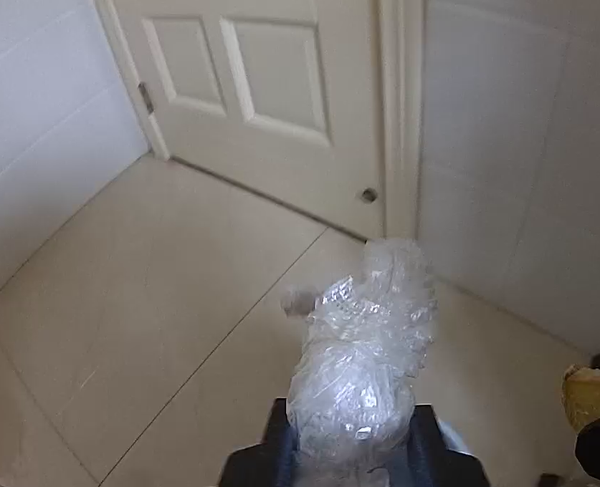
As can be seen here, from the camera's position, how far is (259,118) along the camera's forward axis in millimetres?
998

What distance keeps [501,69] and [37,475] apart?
1.114 metres

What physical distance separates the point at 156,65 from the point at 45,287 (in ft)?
2.185

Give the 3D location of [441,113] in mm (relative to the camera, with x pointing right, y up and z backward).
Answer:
(217, 209, -670)

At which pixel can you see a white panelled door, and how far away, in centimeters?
(269, 40), 81.4 centimeters

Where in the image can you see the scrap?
(598,393)

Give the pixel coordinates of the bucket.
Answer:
[456, 436]

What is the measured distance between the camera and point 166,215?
120.3 cm

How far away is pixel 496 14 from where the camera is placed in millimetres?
499

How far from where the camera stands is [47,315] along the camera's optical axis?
3.415ft

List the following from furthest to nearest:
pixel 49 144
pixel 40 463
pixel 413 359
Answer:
1. pixel 49 144
2. pixel 40 463
3. pixel 413 359

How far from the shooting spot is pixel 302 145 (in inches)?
38.09

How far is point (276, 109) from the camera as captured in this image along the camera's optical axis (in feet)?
3.095

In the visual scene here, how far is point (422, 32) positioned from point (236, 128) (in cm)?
59.2

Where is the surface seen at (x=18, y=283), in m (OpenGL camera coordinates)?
(-0.843, -0.090, -1.158)

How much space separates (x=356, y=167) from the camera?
902 mm

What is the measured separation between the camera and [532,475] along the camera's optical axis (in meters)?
0.594

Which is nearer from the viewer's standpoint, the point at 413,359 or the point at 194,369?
the point at 413,359

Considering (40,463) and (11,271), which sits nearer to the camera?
(40,463)

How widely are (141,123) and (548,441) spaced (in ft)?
4.435
